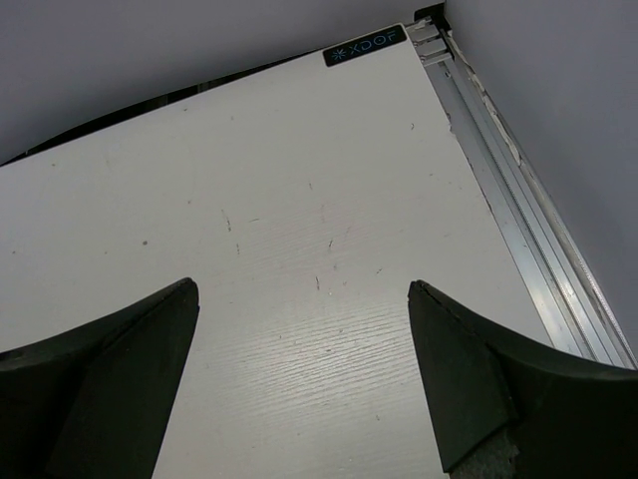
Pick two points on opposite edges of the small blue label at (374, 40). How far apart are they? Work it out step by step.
True size ~ 10.9 cm
Edges: (325, 58), (403, 31)
Size in pixels = sqrt((403 - 325)**2 + (58 - 31)**2) = 83 px
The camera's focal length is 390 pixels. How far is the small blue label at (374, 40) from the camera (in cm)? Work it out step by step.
Depth = focal length * true size / size in pixels = 390 * 10.9 / 83 = 51.2 cm
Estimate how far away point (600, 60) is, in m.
0.29
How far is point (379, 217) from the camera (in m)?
0.41
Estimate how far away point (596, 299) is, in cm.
36.6
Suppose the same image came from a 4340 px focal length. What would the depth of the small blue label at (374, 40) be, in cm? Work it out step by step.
Depth = focal length * true size / size in pixels = 4340 * 10.9 / 83 = 570.0 cm
